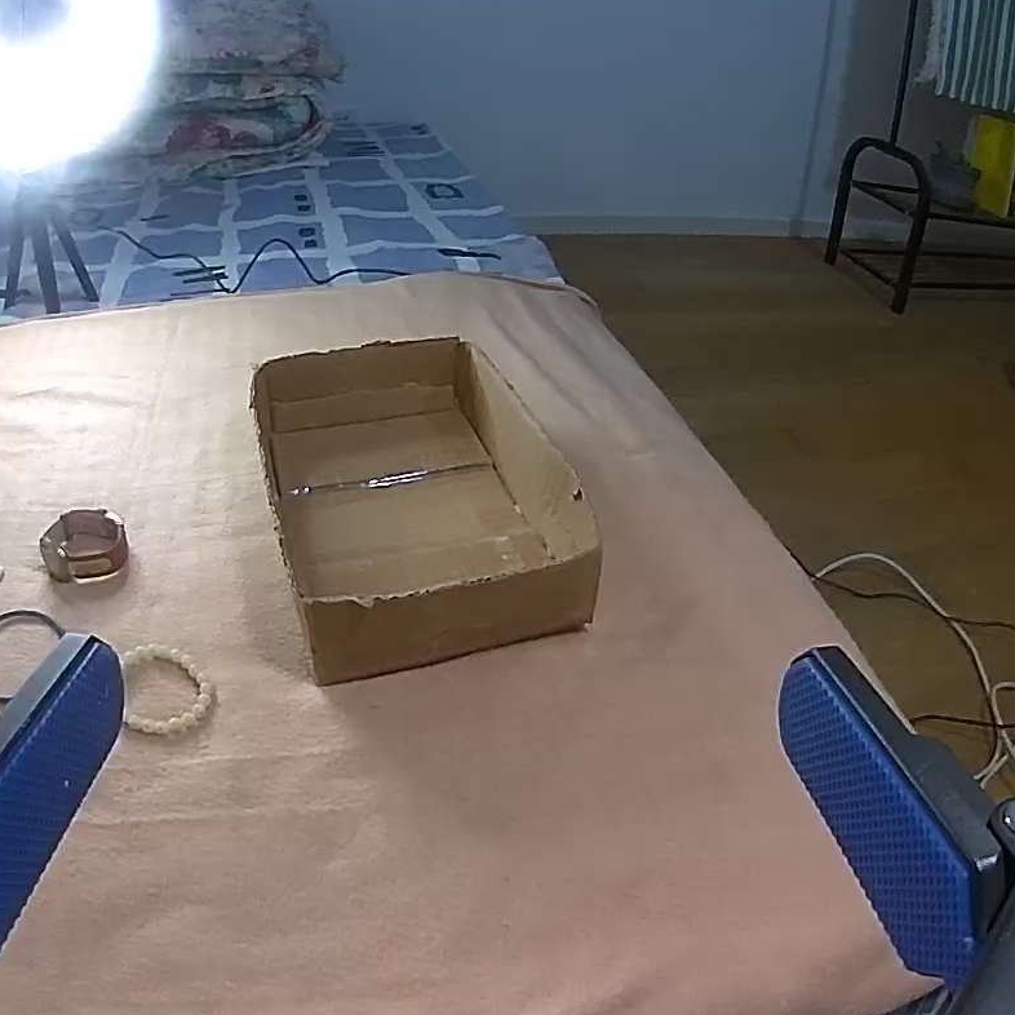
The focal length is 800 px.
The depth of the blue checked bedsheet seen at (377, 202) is 123.6 centimetres.
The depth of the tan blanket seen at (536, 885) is 31.1 centimetres.
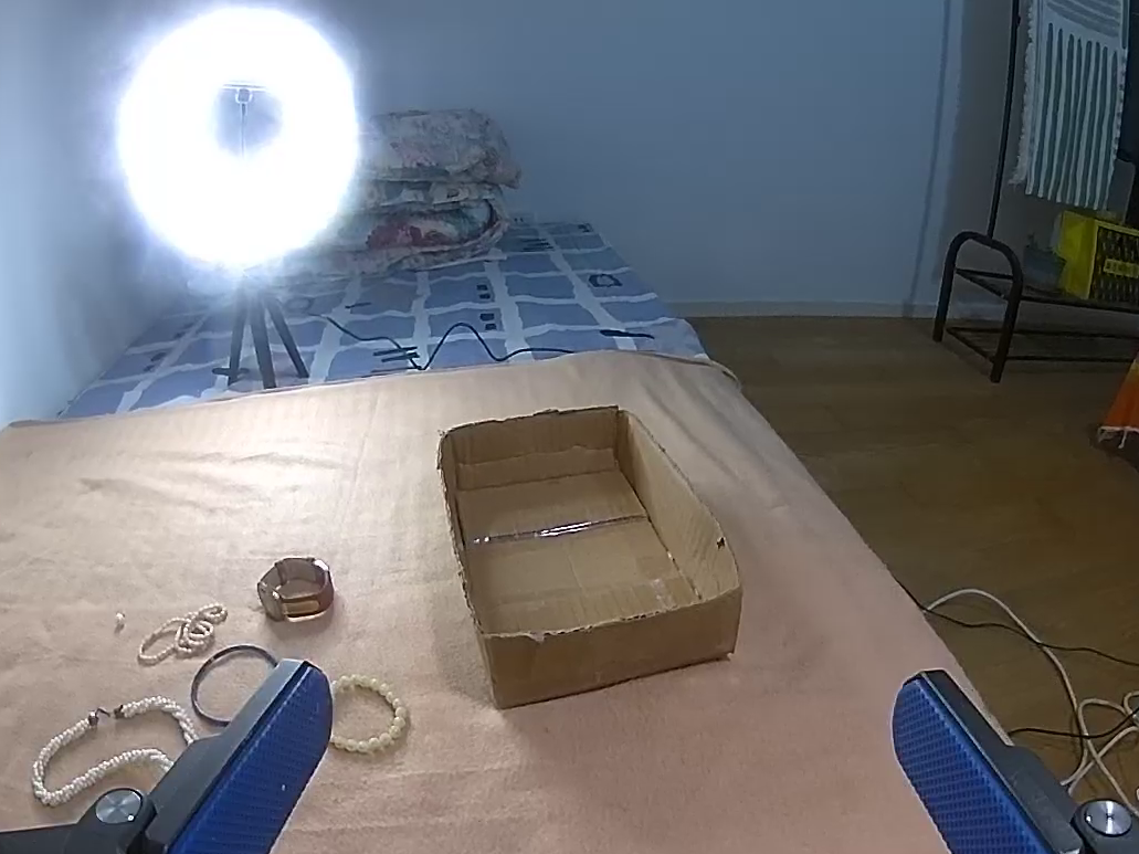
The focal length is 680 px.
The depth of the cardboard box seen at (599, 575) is 51.0 centimetres.
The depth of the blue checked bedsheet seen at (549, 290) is 123.3 centimetres.
